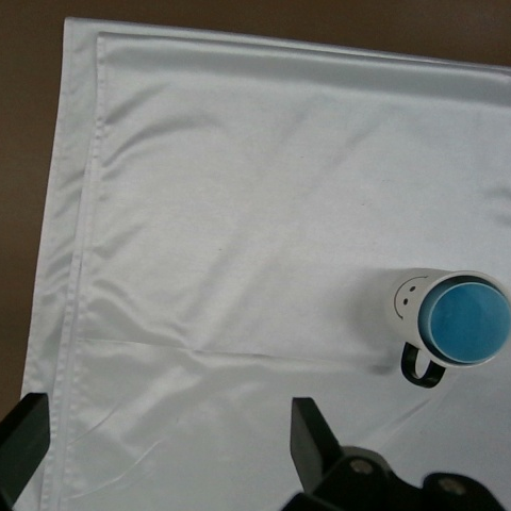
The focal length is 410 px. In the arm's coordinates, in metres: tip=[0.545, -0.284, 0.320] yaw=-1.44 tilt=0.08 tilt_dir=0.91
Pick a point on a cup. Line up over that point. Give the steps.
Cup: at (452, 316)
Spot straight below the gripper: (205, 304)
Offset right in the image: about 0.238 m
Offset up in the image: about -0.003 m
Image right, in the arm's axes = (cos(yaw), sin(yaw)) = (cos(-1.44), sin(-1.44)) = (0.130, -0.991)
Image up, in the arm's axes = (-sin(yaw), cos(yaw)) = (0.991, 0.130)
Move = offset right * image right + offset up * image up = 0.238 * (0.130, -0.991) + (-0.003) * (0.991, 0.130) = (0.028, -0.236) m
Target = tip + move = (0.545, -0.284) + (0.028, -0.236) = (0.573, -0.520) m
Length of the move = sqrt(0.028^2 + (-0.236)^2) = 0.238 m
Lined up to begin with (within 0.02 m)? 0.238 >= 0.02, so no
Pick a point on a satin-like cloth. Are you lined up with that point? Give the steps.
Satin-like cloth: at (249, 185)
Spot straight below the gripper: (205, 304)
Offset right in the image: about 0.055 m
Offset up in the image: about 0.137 m
Image right, in the arm's axes = (cos(yaw), sin(yaw)) = (cos(-1.44), sin(-1.44)) = (0.130, -0.991)
Image up, in the arm's axes = (-sin(yaw), cos(yaw)) = (0.991, 0.130)
Move = offset right * image right + offset up * image up = 0.055 * (0.130, -0.991) + 0.137 * (0.991, 0.130) = (0.143, -0.037) m
Target = tip + move = (0.545, -0.284) + (0.143, -0.037) = (0.688, -0.321) m
Length of the move = sqrt(0.143^2 + (-0.037)^2) = 0.148 m
Lined up (within 0.02 m)? 0.148 >= 0.02, so no
